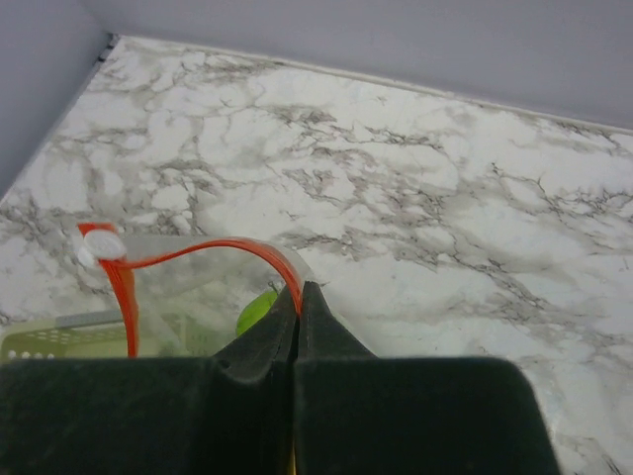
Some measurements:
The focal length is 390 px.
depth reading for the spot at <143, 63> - 636 mm.
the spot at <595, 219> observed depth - 413 mm.
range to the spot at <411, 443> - 29 mm.
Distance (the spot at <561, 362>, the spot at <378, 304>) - 184 mm.
